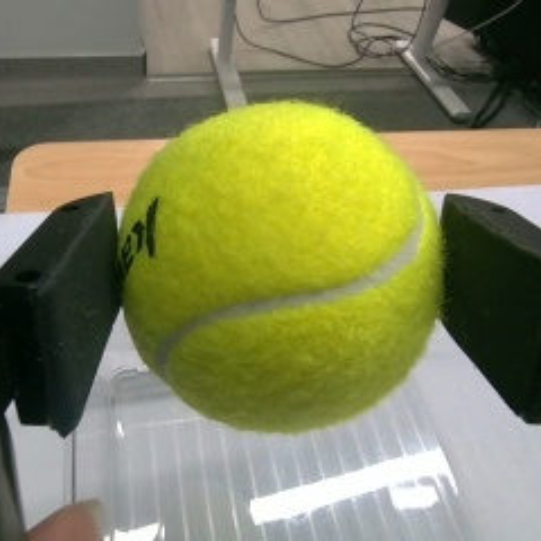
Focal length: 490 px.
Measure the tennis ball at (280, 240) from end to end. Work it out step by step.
Real size ≈ 6.4 cm
Opposite edges: (280, 102), (280, 431)
Apparent size = 431 − 102 = 329 px
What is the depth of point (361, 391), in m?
0.092
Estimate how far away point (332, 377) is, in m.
0.088
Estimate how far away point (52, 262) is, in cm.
8.1
